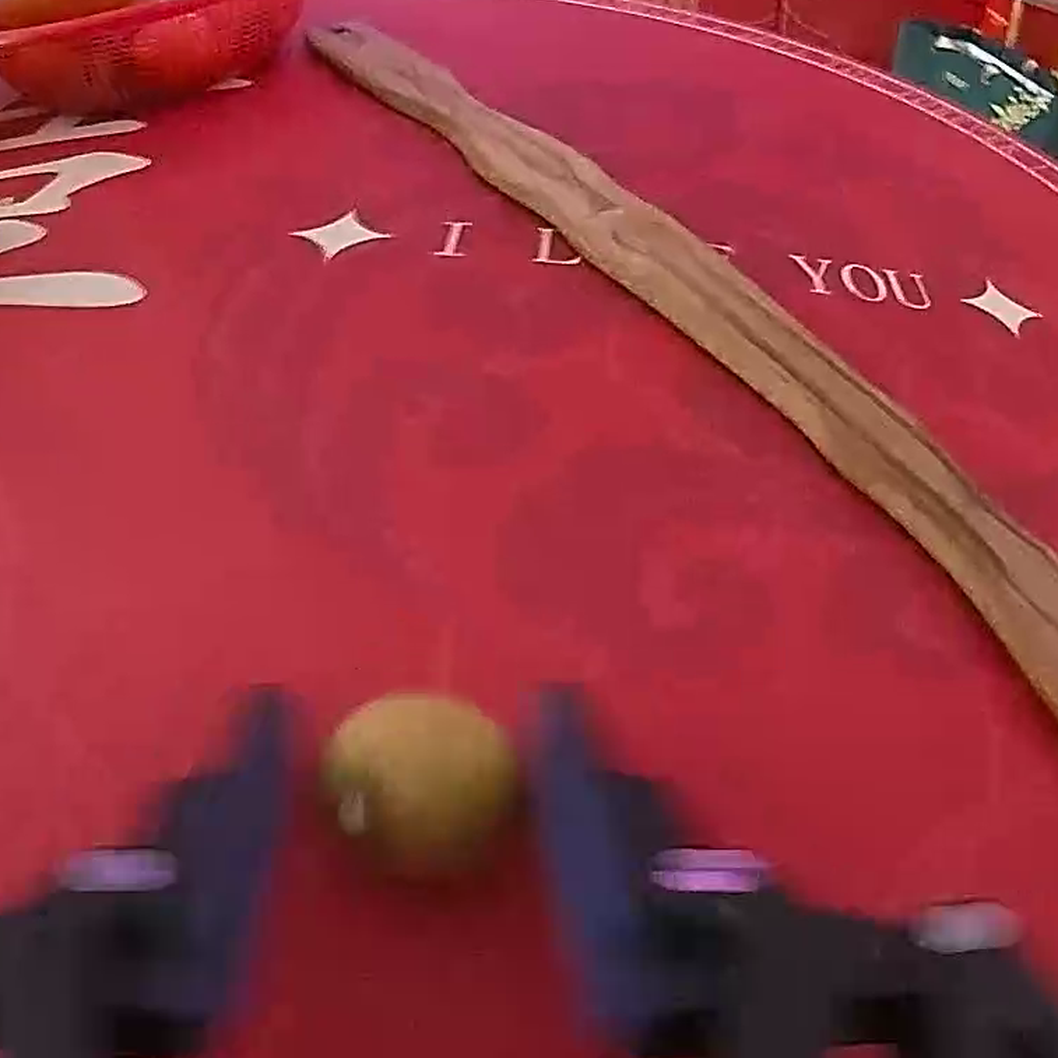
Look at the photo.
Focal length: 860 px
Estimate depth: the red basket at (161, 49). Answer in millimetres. Around 297 millimetres
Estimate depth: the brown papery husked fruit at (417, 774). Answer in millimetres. Around 107 millimetres
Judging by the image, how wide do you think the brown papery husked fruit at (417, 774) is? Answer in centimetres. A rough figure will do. Around 3 centimetres
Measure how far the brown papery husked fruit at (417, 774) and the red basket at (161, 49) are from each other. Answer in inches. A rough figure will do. Around 12 inches
